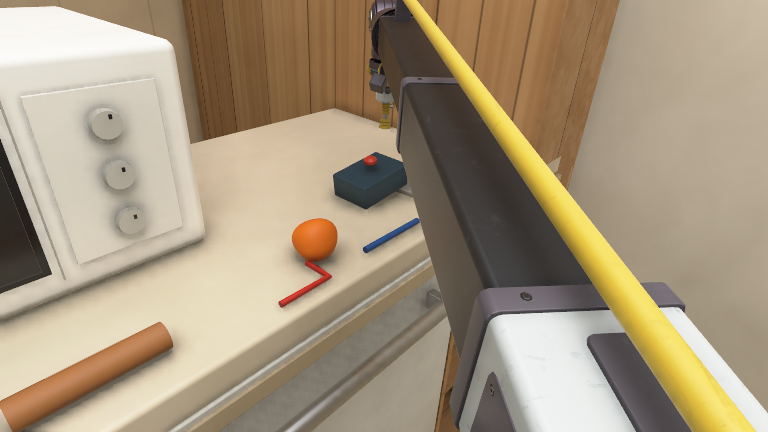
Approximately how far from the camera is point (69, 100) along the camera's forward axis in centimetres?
54.4

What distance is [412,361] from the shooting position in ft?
3.19

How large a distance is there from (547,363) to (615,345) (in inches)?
1.18

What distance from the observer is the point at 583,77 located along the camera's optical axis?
3.691 feet

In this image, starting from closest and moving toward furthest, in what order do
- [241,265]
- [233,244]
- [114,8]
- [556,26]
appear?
[241,265]
[233,244]
[556,26]
[114,8]

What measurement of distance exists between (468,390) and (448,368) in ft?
3.23

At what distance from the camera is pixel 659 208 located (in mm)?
1293

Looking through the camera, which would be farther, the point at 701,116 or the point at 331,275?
the point at 701,116

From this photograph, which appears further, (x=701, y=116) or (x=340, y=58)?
(x=340, y=58)

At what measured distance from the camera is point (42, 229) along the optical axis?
576 millimetres

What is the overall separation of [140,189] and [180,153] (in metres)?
0.08

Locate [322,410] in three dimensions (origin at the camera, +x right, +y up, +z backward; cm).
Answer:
(-8.8, -27.8, -65.4)

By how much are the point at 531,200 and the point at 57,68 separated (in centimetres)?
55.1

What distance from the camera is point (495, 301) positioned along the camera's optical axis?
0.20 meters

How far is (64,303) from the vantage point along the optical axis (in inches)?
24.42

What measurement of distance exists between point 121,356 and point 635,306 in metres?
0.53

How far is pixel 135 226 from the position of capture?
64.5 cm

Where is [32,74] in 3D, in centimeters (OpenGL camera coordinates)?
(-39.3, 15.8, -51.2)

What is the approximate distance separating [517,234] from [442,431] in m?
1.35

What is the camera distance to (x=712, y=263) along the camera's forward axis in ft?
4.10

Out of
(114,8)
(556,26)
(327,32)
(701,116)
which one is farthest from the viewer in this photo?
(114,8)

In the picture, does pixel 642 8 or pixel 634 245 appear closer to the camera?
pixel 642 8

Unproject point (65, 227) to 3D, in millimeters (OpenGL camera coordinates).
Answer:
(-412, -15, -592)
